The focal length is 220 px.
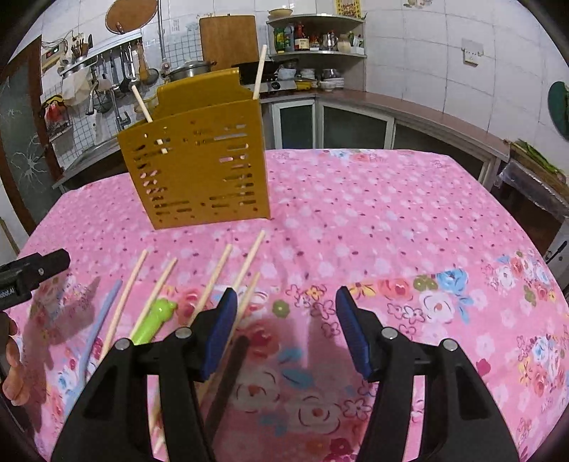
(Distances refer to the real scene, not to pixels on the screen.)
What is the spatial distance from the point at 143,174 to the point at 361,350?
24.4 cm

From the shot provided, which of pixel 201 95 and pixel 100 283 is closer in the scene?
pixel 100 283

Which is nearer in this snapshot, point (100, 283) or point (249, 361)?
point (249, 361)

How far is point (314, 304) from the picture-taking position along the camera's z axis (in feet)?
0.533

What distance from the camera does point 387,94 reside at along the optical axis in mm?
1248

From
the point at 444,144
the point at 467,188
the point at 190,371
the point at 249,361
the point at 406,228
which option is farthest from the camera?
the point at 444,144

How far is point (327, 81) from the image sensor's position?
137.0cm

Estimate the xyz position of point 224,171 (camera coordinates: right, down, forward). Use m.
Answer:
(-0.061, -0.061, 0.206)

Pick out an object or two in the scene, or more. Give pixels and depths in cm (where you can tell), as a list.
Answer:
- corner shelf (317, 39)
- light-blue utensil (96, 327)
- green utensil (157, 320): 14.4 cm

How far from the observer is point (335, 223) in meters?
0.230

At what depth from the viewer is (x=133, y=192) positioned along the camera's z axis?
32.0cm

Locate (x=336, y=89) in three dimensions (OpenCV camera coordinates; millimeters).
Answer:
(387, -1094, 1371)

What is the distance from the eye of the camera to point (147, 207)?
8.74 inches

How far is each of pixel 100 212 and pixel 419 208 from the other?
501mm

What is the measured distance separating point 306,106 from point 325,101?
0.127 metres

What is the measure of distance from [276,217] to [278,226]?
16 millimetres

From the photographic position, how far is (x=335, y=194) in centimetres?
27.3

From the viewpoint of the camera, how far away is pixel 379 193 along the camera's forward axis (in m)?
0.273
